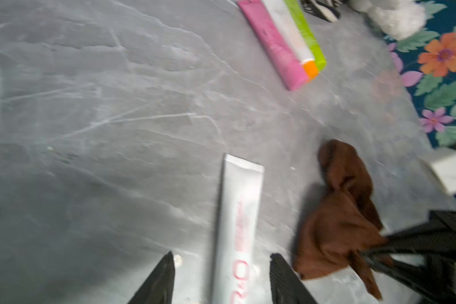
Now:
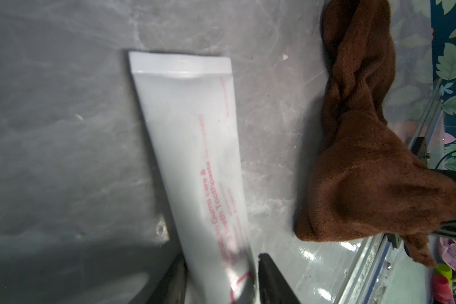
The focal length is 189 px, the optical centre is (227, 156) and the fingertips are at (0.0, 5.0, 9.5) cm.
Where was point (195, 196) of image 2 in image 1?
[232, 210]
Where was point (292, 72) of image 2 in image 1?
[297, 176]
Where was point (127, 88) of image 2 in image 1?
[220, 167]
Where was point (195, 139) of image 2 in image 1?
[239, 188]
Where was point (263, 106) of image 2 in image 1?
[278, 189]
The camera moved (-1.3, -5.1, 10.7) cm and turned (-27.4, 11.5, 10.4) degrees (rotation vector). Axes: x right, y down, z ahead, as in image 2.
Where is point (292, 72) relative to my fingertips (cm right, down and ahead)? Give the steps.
Match in image 1: (297, 176)
Lens distortion: small
Without the rotation = (297, 176) rotated by (27.4, -11.5, -10.4) degrees = (254, 73)
Shift in x = 254 - 292 = -38 px
Pixels from centre = 254 - 227 = 27 px
Depth = (focal length × move right - pixels from centre × move ahead) / shift = (189 × (-1.3) - 27 × 10.7) / (-38) = (-245.7 - 288.9) / (-38) = -534.6 / (-38) = 14.1 cm
Right of the camera ≈ 4.9 cm
Down from the camera ≈ -5.9 cm
From the fingertips = (right, down, depth) - fingertips = (4.9, -5.9, 14.1) - (0.0, 5.0, 9.5) = (4.9, -10.9, 4.6) cm
Is that point where the fingertips would close? no
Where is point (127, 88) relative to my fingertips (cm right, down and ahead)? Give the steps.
Match in image 1: (220, 167)
Lens distortion: small
Without the rotation = (220, 167) rotated by (27.4, -11.5, -10.4) degrees = (172, 76)
Shift in x = 172 - 127 = 45 px
Pixels from centre = 172 - 227 = -55 px
Depth = (focal length × move right - pixels from centre × move ahead) / shift = (189 × (-1.3) - (-55) × 10.7) / 45 = (-245.7 - (-588.5)) / 45 = 342.8 / 45 = 7.6 cm
Right of the camera = (x - centre x) × depth / focal length = (127 - 227) × 7.6 / 189 = -4.0 cm
Down from the camera = (y - centre y) × depth / focal length = (88 - 156) × 7.6 / 189 = -2.7 cm
From the fingertips = (right, down, depth) - fingertips = (-4.0, -2.7, 7.6) - (0.0, 5.0, 9.5) = (-4.0, -7.7, -1.9) cm
Is that point where the fingertips would close? no
